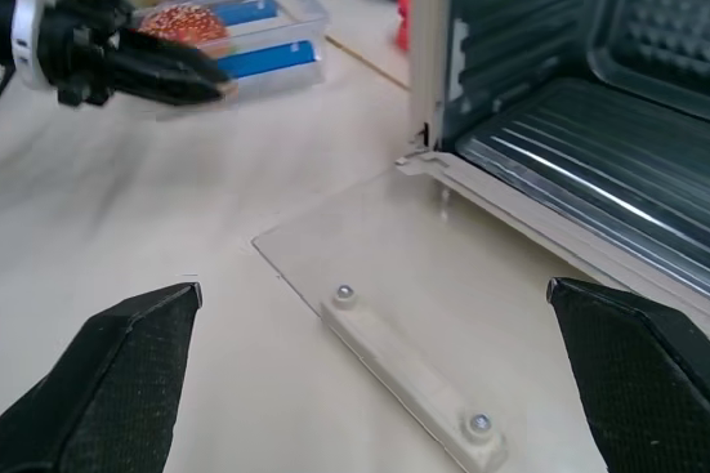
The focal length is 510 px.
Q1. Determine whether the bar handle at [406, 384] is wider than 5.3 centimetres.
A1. no

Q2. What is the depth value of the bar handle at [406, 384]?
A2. Approximately 24.9 centimetres.

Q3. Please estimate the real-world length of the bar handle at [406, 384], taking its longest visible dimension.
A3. Estimated 11.9 centimetres.

